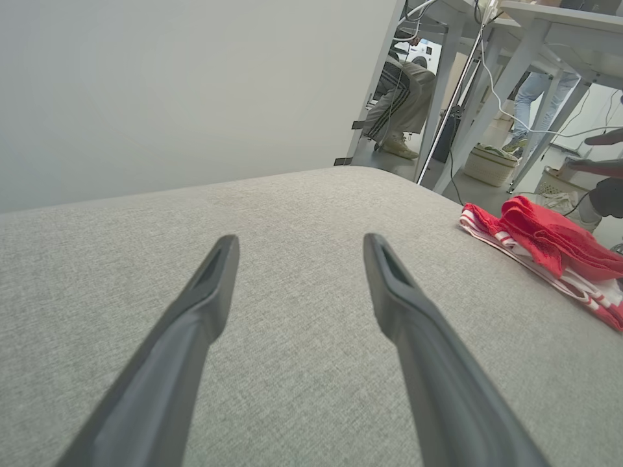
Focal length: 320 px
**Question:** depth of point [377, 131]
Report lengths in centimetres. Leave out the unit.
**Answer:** 191.9

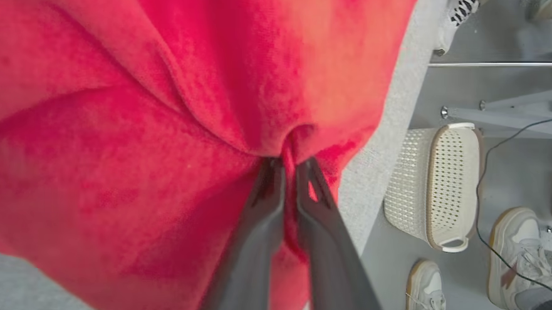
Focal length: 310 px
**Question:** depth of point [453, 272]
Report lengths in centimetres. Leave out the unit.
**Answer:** 125.2

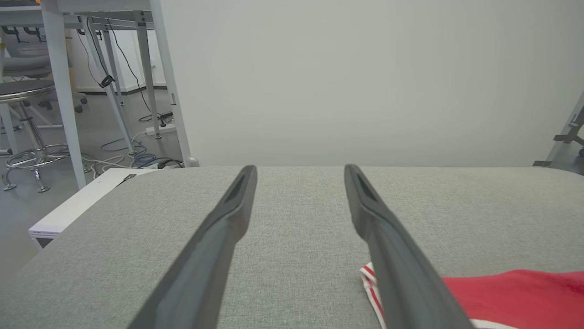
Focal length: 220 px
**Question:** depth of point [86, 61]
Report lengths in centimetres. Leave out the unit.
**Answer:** 231.0

